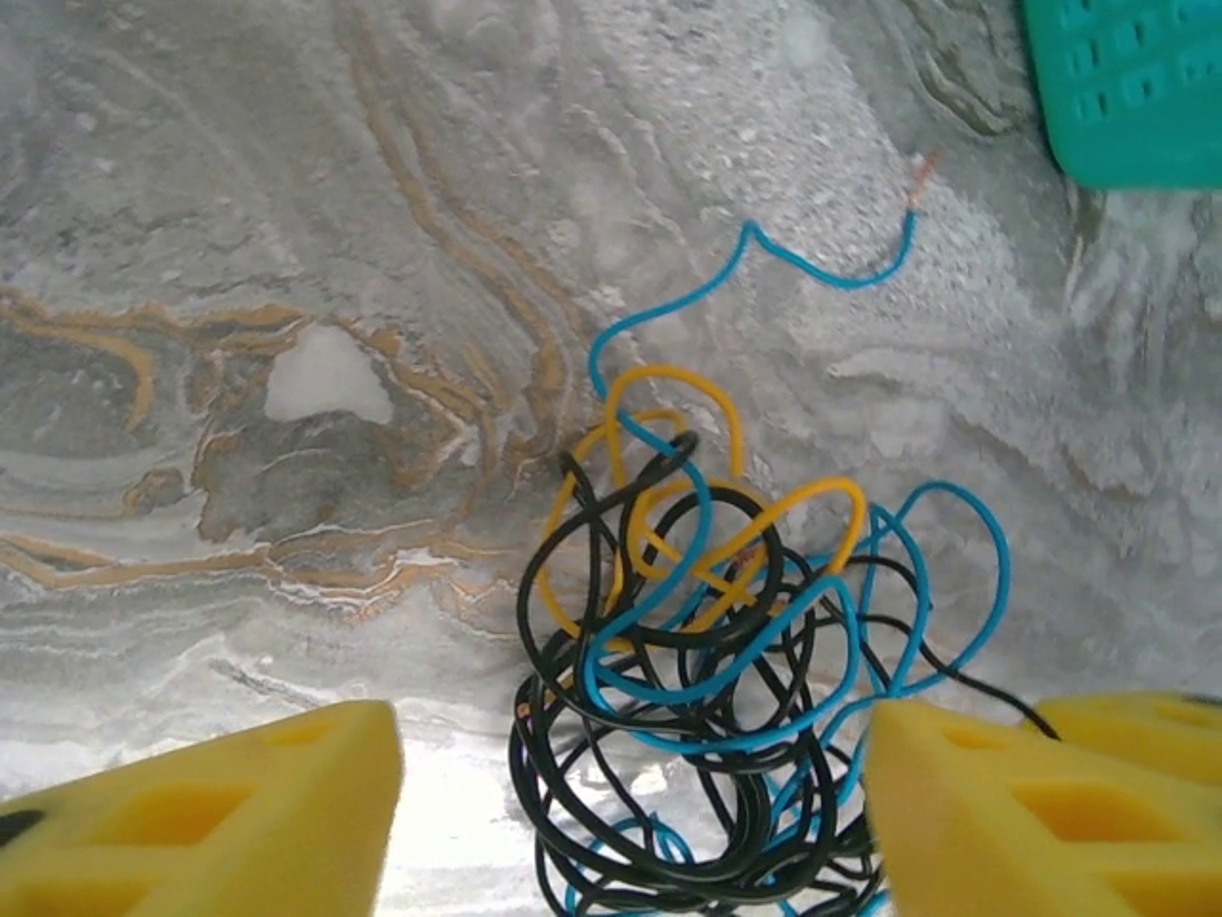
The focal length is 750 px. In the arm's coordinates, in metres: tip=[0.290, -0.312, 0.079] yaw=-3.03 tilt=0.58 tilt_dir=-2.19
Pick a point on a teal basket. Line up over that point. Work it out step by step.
Teal basket: at (1127, 67)
Where the gripper would land: (512, 631)
Error right in the picture ≈ 0.128 m
Error up in the picture ≈ 0.117 m
Picture right, in the arm's axes = (cos(yaw), sin(yaw)) = (cos(-3.03), sin(-3.03)) = (-0.994, -0.111)
Picture up, in the arm's axes = (-sin(yaw), cos(yaw)) = (0.111, -0.994)
Move = error right × picture right + error up × picture up = 0.128 × (-0.994, -0.111) + 0.117 × (0.111, -0.994) = (-0.114, -0.131) m
Goal = tip + move = (0.290, -0.312) + (-0.114, -0.131) = (0.176, -0.443) m
Distance to move = √((-0.114)² + (-0.131)²) = 0.174 m
Lined up already (within 0.02 m)? 0.174 ≥ 0.02, so no
